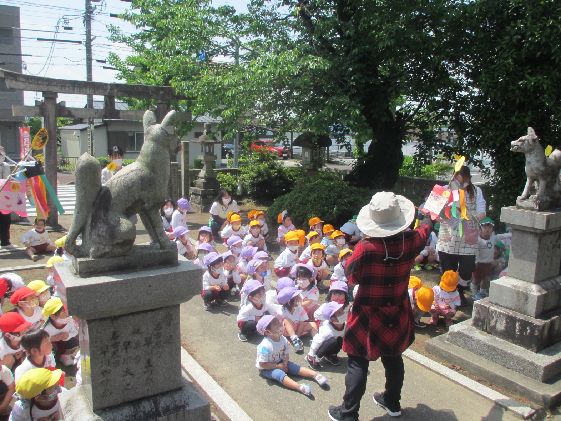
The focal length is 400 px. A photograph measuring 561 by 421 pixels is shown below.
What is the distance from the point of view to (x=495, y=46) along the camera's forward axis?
7.80m

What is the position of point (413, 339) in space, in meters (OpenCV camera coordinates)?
(1.11, 1.08, 3.38)

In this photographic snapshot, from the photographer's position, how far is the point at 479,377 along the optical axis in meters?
4.16

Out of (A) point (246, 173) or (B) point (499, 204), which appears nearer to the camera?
(B) point (499, 204)

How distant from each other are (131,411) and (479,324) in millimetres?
3714

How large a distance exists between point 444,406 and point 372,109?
24.7 ft

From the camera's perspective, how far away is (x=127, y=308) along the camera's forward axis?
8.63 ft

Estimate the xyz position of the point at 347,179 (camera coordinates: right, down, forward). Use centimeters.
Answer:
(193, -90, 1169)

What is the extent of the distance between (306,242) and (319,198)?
4.34 ft

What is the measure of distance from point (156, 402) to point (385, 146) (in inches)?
376

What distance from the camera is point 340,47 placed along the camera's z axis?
377 inches

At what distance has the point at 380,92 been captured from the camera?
32.0ft

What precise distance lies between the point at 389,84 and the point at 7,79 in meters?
8.51

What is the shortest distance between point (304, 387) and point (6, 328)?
9.21 feet

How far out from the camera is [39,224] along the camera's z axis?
24.7 feet

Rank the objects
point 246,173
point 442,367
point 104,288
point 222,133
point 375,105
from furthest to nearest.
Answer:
point 222,133 > point 246,173 > point 375,105 > point 442,367 > point 104,288

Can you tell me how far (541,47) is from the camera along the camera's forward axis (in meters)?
7.20

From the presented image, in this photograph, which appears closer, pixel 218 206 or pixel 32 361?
pixel 32 361

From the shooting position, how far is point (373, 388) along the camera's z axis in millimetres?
3948

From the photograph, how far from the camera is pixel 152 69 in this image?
1137 centimetres

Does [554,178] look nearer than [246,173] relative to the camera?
Yes

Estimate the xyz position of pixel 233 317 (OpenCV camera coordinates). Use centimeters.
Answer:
(-63, 144, 544)

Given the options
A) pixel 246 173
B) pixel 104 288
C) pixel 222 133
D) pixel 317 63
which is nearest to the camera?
pixel 104 288
